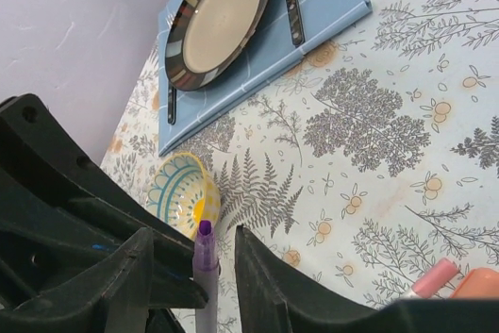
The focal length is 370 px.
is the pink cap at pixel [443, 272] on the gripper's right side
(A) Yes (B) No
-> A
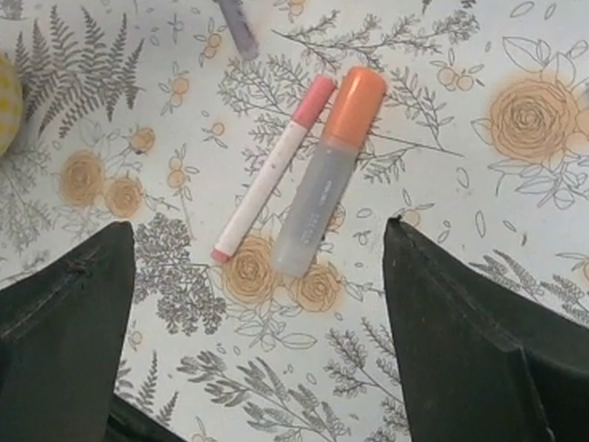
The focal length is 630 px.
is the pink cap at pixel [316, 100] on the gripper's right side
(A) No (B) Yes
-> B
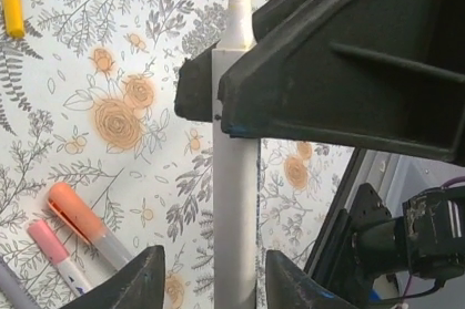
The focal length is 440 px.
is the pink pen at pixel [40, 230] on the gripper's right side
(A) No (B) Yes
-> A
